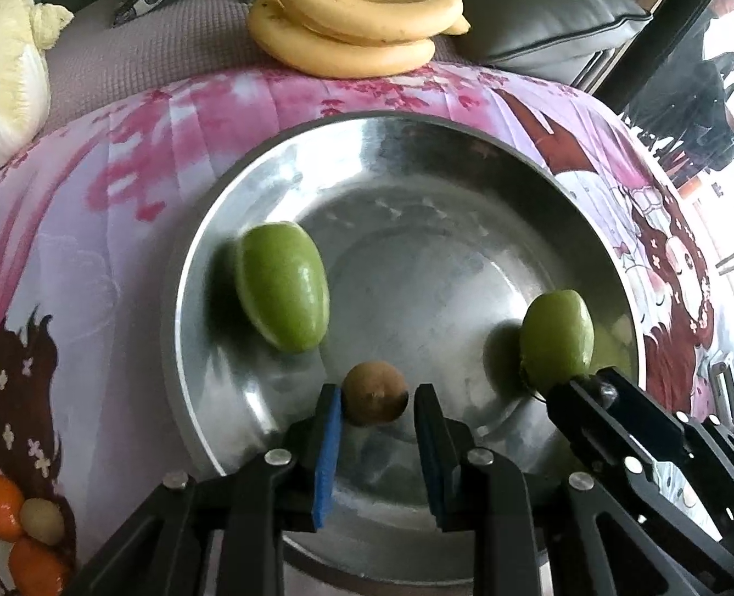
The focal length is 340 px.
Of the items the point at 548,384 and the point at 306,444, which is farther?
the point at 548,384

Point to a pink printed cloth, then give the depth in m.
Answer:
(102, 217), 0.143 m

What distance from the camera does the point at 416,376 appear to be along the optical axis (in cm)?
15.1

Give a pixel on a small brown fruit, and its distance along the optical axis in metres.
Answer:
[375,394], 0.115 metres

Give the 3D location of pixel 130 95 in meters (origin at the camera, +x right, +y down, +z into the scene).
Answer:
(-0.211, -0.183, 0.204)

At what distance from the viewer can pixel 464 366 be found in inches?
6.18

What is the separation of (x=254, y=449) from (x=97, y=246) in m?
0.14

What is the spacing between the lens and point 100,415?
4.37 inches

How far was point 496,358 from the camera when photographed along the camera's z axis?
0.16 meters

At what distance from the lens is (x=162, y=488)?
2.45 inches

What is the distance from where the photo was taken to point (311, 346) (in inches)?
5.14

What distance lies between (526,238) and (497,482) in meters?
0.17

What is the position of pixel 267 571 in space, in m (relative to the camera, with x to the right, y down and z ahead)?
(-0.018, 0.049, 0.044)

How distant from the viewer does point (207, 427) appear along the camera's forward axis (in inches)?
3.99

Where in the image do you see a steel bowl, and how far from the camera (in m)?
(196,283), 0.122 m

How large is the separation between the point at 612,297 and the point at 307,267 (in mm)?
175

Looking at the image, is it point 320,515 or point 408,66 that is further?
point 408,66

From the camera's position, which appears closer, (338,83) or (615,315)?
(615,315)

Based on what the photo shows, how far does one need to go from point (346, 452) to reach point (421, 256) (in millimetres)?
105

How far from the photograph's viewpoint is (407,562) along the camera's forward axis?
9.7 cm
